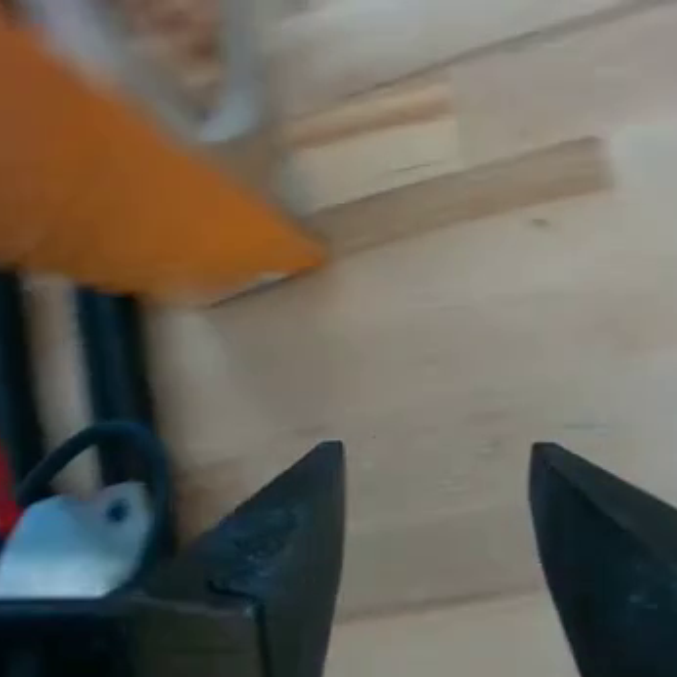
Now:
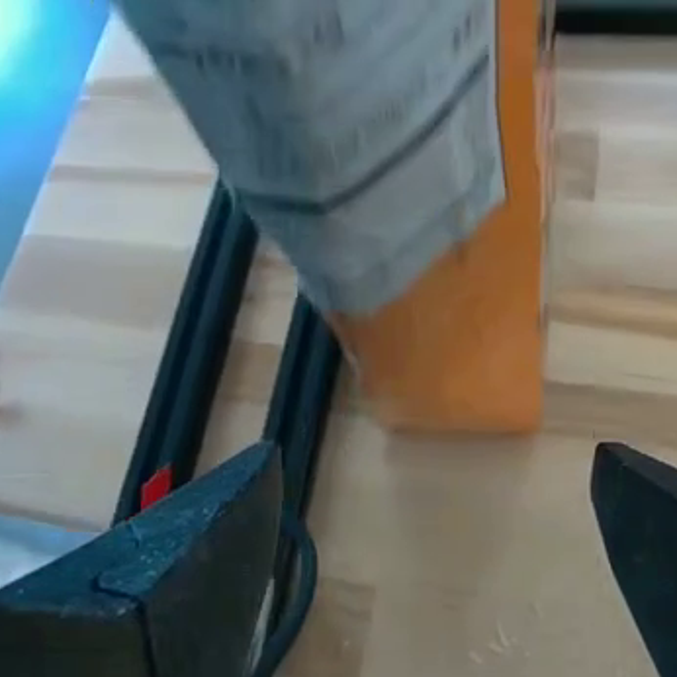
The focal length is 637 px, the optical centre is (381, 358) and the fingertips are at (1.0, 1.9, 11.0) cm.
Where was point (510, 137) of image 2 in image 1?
out of view
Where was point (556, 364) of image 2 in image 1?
[327, 189]
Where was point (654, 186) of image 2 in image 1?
out of view
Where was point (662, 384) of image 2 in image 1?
[428, 168]
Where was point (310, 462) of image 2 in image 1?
[135, 374]
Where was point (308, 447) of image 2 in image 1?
[126, 361]
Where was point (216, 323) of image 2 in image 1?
out of view
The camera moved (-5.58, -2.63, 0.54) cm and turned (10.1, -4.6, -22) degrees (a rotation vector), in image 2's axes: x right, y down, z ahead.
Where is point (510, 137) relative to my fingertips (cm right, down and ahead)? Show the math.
Same point in image 1: out of view, so can't triangulate
Estimated depth ~ 13.9 cm
Right of the camera = (x - centre x) * depth / focal length = (510 - 381) * 13.9 / 637 = 2.8 cm
Down from the camera = (y - centre y) * depth / focal length = (137 - 358) * 13.9 / 637 = -4.8 cm
From the fingertips = (right, down, depth) - fingertips = (2.8, -4.8, 13.9) - (1.0, 1.9, 11.0) = (1.8, -6.7, 2.9) cm
Between the fingers? no
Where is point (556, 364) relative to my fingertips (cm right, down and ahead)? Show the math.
Same point in image 1: (327, 189)
Lens distortion: small
With the camera's turn undone = (327, 189) rotated by (-10.1, 4.6, 22) degrees = (422, 304)
Parallax in x = 422 - 556 = -134 px
Pixels from centre = 422 - 381 = 41 px
Depth = (focal length * move right - pixels from centre * move ahead) / parallax = (637 * (-5.58) - 41 * 0.54) / (-134) = (-3554.46 - 22.14) / (-134) = -3576.6 / (-134) = 26.7 cm
Right of the camera = (x - centre x) * depth / focal length = (556 - 381) * 26.7 / 637 = 7.3 cm
Down from the camera = (y - centre y) * depth / focal length = (364 - 358) * 26.7 / 637 = 0.3 cm
From the fingertips = (right, down, depth) - fingertips = (7.3, 0.3, 26.7) - (1.0, 1.9, 11.0) = (6.3, -1.6, 15.7) cm
Between the fingers? no
